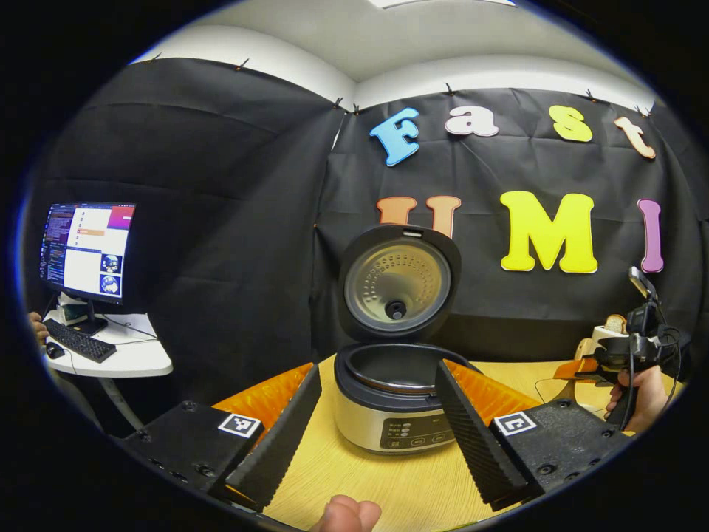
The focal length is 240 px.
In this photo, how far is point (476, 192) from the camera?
27.59 inches

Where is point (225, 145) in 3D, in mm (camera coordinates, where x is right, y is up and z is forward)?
(-500, 504, 670)

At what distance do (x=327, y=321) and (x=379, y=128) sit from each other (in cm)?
107.1

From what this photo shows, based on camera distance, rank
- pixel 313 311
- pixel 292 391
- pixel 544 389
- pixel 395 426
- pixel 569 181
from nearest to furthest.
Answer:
pixel 292 391 < pixel 395 426 < pixel 544 389 < pixel 569 181 < pixel 313 311

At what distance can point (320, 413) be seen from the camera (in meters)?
0.36

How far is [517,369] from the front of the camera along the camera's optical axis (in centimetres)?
50.2

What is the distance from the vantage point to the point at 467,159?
2.397ft

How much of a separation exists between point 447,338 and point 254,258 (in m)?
0.76

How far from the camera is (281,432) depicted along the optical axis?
0.230ft

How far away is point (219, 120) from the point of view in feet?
1.99

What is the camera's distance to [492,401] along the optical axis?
3.11 inches

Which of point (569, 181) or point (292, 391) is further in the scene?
point (569, 181)

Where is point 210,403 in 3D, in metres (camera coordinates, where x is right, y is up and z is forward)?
(-0.609, -0.618, 0.652)

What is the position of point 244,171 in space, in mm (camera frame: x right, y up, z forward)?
(-435, 408, 767)

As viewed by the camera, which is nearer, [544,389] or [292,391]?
[292,391]

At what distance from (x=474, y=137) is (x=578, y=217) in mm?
526

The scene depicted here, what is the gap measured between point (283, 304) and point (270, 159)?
2.245 feet

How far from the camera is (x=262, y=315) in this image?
84.4 cm

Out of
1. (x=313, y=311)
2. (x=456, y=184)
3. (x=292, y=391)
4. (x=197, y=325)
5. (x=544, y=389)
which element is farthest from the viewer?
(x=313, y=311)

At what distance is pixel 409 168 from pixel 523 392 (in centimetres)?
97.2

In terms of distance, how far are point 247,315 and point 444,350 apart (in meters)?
0.72

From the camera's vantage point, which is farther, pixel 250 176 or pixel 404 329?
pixel 250 176

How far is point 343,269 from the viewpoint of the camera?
0.38m
